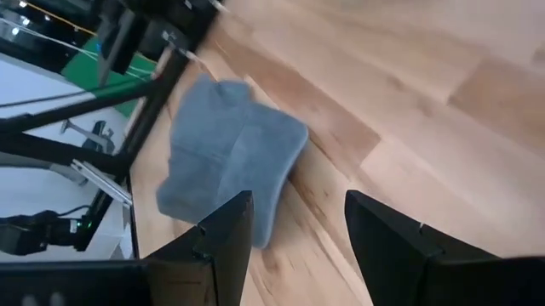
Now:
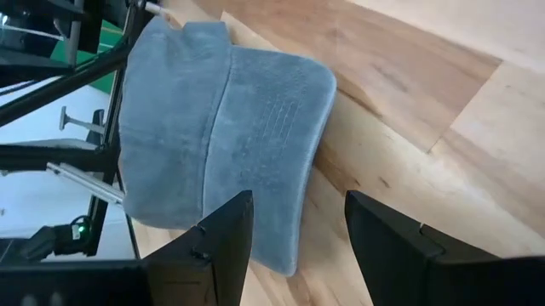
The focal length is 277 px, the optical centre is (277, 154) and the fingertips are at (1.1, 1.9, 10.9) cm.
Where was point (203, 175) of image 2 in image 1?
[221, 177]
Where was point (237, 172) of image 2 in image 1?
[243, 177]
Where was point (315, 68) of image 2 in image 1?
[298, 124]
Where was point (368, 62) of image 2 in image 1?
[327, 126]
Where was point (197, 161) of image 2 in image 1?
[219, 167]
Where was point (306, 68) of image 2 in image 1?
[293, 123]
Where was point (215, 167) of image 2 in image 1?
[230, 173]
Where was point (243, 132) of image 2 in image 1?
[250, 154]
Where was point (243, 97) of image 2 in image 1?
[254, 134]
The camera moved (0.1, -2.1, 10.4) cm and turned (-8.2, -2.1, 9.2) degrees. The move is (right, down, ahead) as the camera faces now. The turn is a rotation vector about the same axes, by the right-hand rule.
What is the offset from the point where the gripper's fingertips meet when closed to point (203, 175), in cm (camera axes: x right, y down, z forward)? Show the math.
Match in image 1: (221, 177)
Lens distortion: small
Corrected for the turn = (221, 177) rotated by (8.2, 2.1, -9.2) degrees = (233, 145)
Shift in x = 233 - 203 = 30 px
Pixels from centre = 233 - 277 = -44 px
Depth = (focal length × move right - pixels from centre × move ahead) / shift = (277 × 0.1 - (-44) × 10.4) / 30 = (27.7 - (-457.6)) / 30 = 485.3 / 30 = 16.2 cm
Right of the camera = (x - centre x) × depth / focal length = (203 - 277) × 16.2 / 277 = -4.3 cm
Down from the camera = (y - centre y) × depth / focal length = (175 - 154) × 16.2 / 277 = 1.2 cm
From the fingertips = (right, down, depth) - fingertips = (-4.3, 1.2, 16.2) - (1.1, 1.9, 10.9) = (-5.4, -0.7, 5.3) cm
Is that point where the fingertips would close? no
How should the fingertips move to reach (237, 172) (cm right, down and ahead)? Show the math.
Match in image 1: (243, 177)
Lens distortion: small
Corrected for the turn = (243, 177) rotated by (8.2, 2.1, -9.2) degrees = (254, 142)
Shift in y = 142 - 172 = -30 px
Pixels from centre = 142 - 154 = -12 px
Depth = (focal length × move down - pixels from centre × move ahead) / shift = (277 × (-2.1) - (-12) × 10.4) / (-30) = (-581.7 - (-124.8)) / (-30) = -456.9 / (-30) = 15.2 cm
Right of the camera = (x - centre x) × depth / focal length = (237 - 277) × 15.2 / 277 = -2.2 cm
Down from the camera = (y - centre y) × depth / focal length = (172 - 154) × 15.2 / 277 = 1.0 cm
From the fingertips = (right, down, depth) - fingertips = (-2.2, 1.0, 15.2) - (1.1, 1.9, 10.9) = (-3.3, -0.9, 4.3) cm
Is that point where the fingertips would close? no
